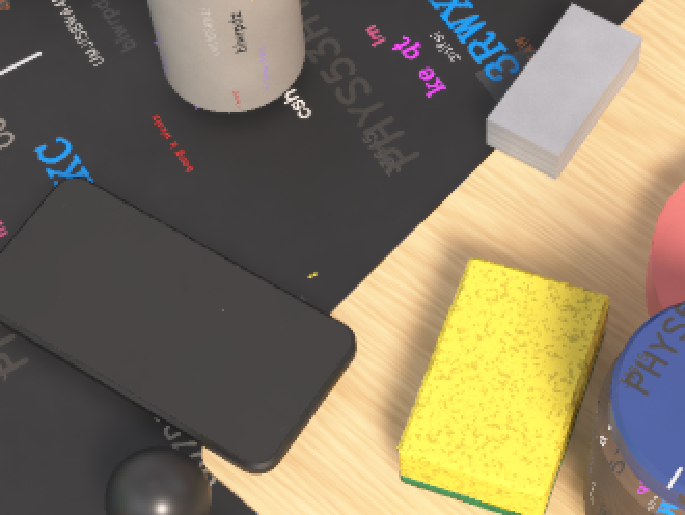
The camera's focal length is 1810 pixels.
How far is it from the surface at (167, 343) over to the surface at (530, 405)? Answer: 14.7cm
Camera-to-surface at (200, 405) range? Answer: 69.8cm
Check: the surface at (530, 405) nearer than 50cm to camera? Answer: No
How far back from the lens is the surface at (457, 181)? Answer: 75.4cm
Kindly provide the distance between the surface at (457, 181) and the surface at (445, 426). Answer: 13.1cm
